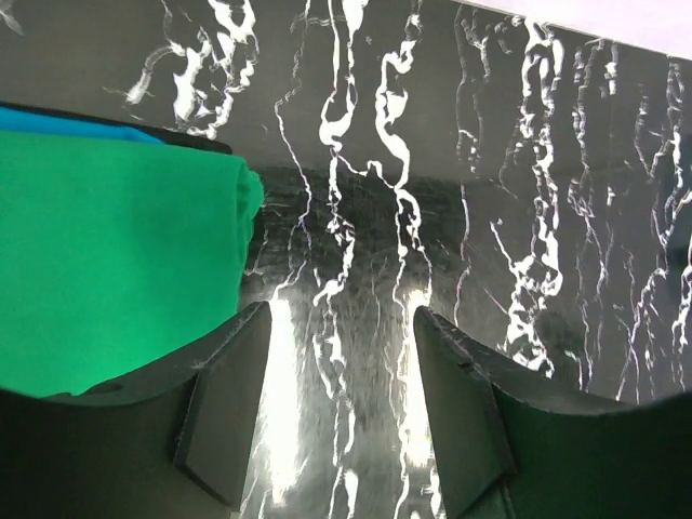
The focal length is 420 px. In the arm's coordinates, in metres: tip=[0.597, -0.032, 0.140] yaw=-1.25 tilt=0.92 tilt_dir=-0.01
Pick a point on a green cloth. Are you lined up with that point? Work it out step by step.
Green cloth: at (92, 267)
Spot straight below the gripper: (268, 292)
Error right in the image: about -0.085 m
Error up in the image: about 0.016 m
Image right, in the arm's axes = (cos(yaw), sin(yaw)) = (cos(-1.25), sin(-1.25)) = (0.315, -0.949)
Image up, in the arm's axes = (-sin(yaw), cos(yaw)) = (0.949, 0.315)
Move = error right * image right + error up * image up = -0.085 * (0.315, -0.949) + 0.016 * (0.949, 0.315) = (-0.012, 0.086) m
Goal = tip + move = (0.597, -0.032) + (-0.012, 0.086) = (0.585, 0.054) m
Distance to move = sqrt((-0.012)^2 + 0.086^2) = 0.087 m
Lined up (within 0.02 m)? 0.087 >= 0.02, so no
